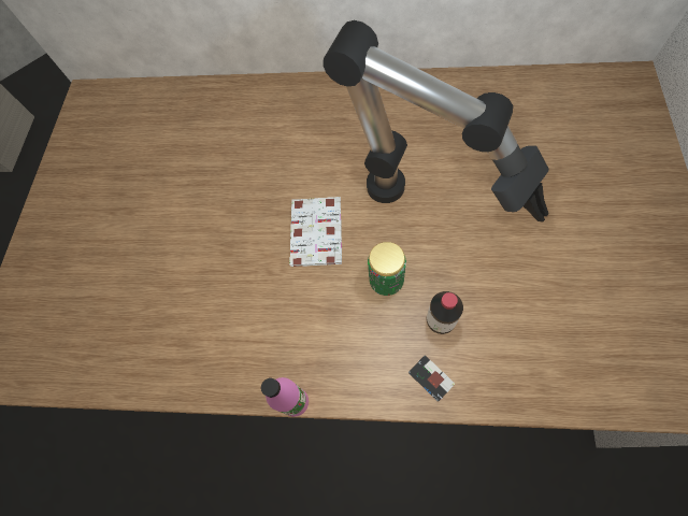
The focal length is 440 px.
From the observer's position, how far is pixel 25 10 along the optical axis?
3.896ft

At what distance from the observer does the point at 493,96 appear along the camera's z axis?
0.829 m

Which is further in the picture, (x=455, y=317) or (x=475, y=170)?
(x=475, y=170)

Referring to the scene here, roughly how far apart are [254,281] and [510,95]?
0.868 metres

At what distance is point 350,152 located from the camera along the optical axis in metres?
1.205

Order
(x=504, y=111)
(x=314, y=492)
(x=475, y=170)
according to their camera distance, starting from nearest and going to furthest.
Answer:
(x=504, y=111)
(x=475, y=170)
(x=314, y=492)

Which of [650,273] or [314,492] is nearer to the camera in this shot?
[650,273]

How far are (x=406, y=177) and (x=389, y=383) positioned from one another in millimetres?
524

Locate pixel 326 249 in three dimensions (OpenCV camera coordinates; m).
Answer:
(-0.043, -0.020, 1.079)

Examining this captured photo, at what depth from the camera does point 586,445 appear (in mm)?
1566

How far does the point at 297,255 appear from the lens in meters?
1.080

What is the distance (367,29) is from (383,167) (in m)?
0.299

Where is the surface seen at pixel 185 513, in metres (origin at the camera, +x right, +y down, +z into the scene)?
(-0.567, 0.912, 1.584)

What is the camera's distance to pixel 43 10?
1.185 meters

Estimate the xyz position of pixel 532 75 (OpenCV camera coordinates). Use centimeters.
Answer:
(53.6, -51.8, 126.0)

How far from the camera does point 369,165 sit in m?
1.014

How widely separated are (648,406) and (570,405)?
152 mm

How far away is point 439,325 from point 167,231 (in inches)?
28.59

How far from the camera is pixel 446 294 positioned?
0.875m

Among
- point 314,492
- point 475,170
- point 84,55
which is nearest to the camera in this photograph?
point 475,170

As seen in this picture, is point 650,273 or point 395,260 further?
point 650,273

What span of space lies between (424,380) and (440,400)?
5.2cm

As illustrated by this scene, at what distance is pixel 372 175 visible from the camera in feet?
3.698
